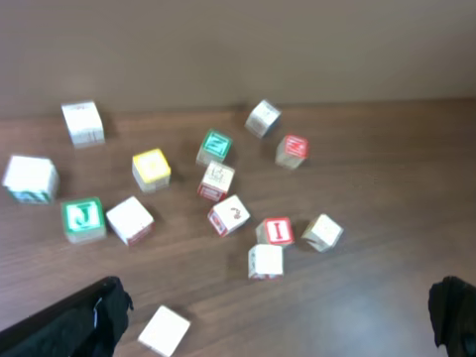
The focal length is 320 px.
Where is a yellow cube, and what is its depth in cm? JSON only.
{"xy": [151, 169], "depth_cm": 34.4}
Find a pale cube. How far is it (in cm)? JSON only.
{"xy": [323, 232], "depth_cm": 39.4}
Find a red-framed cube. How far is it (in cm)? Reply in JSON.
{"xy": [275, 233], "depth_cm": 36.7}
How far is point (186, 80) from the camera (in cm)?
38.1
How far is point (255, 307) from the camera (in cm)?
34.9
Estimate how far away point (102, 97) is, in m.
0.356
